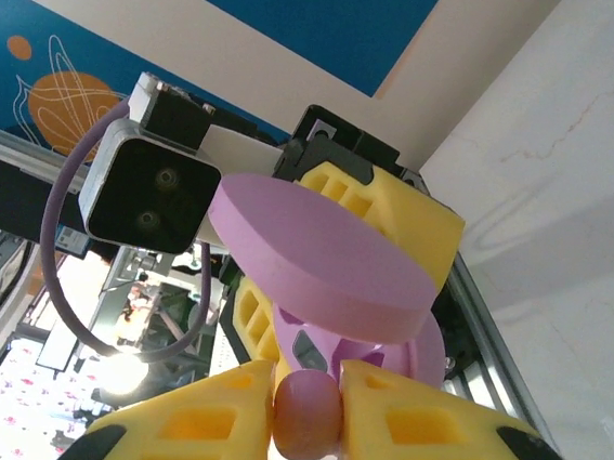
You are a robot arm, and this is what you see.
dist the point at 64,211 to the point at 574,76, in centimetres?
89.3
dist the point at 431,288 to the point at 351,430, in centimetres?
3.1
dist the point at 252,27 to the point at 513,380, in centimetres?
57.7
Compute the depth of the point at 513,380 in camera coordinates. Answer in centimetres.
42.3
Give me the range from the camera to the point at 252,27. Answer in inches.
24.9
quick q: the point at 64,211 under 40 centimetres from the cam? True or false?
false
